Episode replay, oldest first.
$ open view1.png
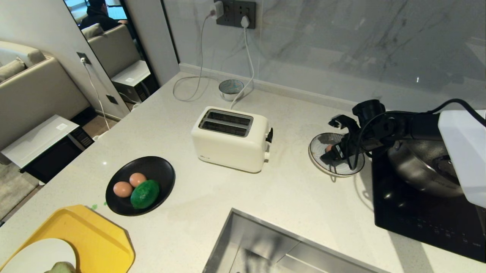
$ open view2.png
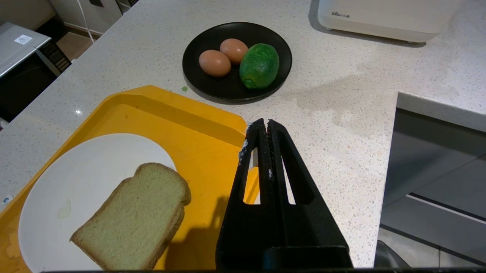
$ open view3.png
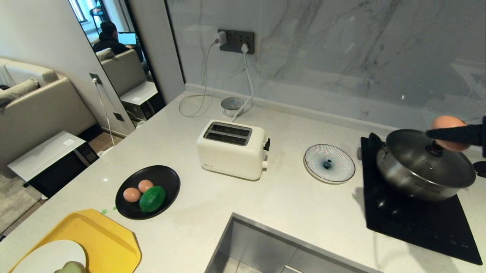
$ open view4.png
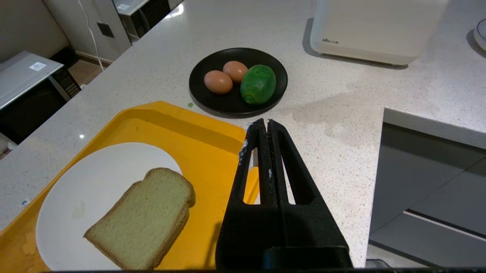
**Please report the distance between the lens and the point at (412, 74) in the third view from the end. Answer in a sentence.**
The distance from the camera to the point at (412, 74) in the third view from the end comes out to 457 mm.

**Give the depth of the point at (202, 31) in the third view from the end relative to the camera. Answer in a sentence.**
Looking through the camera, the point at (202, 31) in the third view from the end is about 527 mm away.

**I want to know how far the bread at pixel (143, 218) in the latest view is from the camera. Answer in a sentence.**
Looking through the camera, the bread at pixel (143, 218) in the latest view is about 331 mm away.

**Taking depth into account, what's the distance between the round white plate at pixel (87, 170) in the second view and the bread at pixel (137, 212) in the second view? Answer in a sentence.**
The real-world distance between the round white plate at pixel (87, 170) in the second view and the bread at pixel (137, 212) in the second view is approximately 113 mm.

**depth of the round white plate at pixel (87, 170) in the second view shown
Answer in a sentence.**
The round white plate at pixel (87, 170) in the second view shown has a depth from the camera of 353 mm.

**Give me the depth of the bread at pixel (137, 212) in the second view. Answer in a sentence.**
The distance from the camera to the bread at pixel (137, 212) in the second view comes out to 309 mm.

